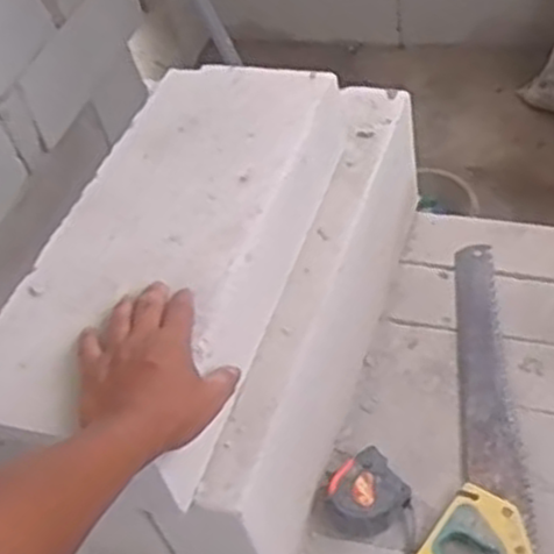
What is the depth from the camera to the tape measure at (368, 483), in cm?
91.6
